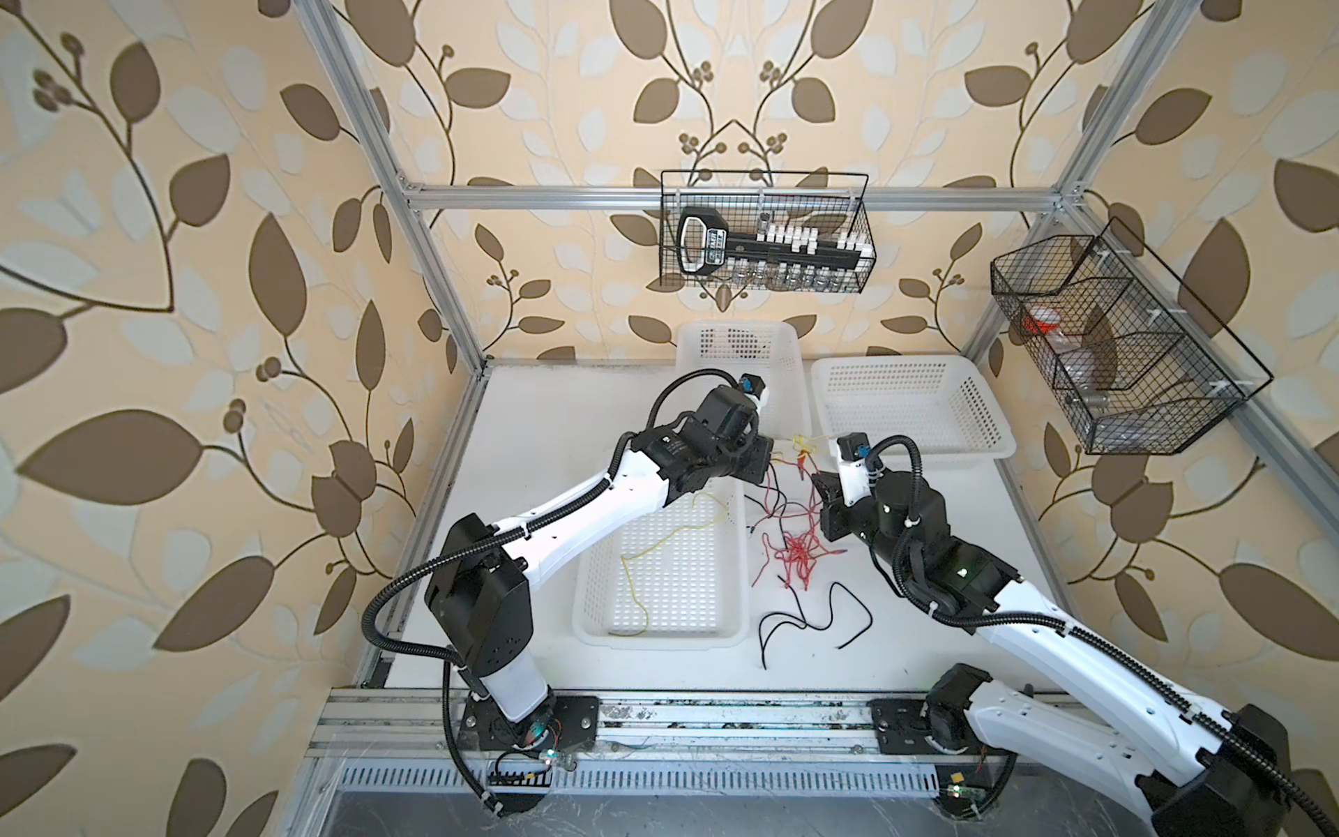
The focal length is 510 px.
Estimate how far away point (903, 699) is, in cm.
78.2
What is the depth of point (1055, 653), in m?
0.475
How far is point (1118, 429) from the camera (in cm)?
64.8
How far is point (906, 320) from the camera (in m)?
1.161
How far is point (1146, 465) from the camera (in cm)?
77.8
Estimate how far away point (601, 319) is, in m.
1.167
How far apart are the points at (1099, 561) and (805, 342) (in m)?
0.683
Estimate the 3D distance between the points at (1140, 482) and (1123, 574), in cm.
15.4
